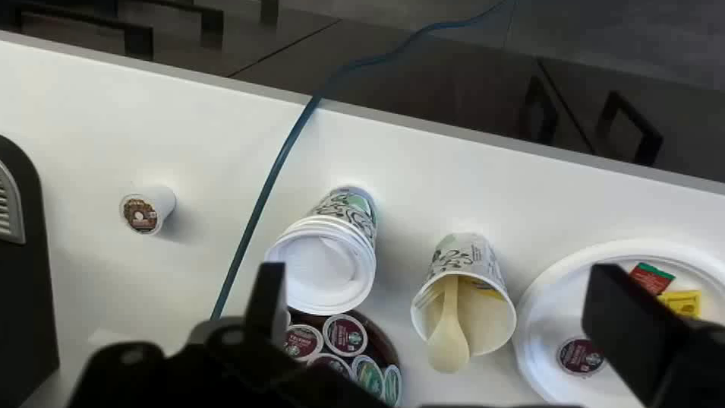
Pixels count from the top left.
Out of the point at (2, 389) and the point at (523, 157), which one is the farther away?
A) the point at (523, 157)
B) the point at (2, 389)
B)
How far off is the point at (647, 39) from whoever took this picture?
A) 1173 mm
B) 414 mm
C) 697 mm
A)
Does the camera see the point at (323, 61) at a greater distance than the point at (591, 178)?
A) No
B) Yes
B)
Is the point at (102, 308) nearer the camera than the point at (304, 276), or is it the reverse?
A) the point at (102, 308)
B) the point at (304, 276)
B)
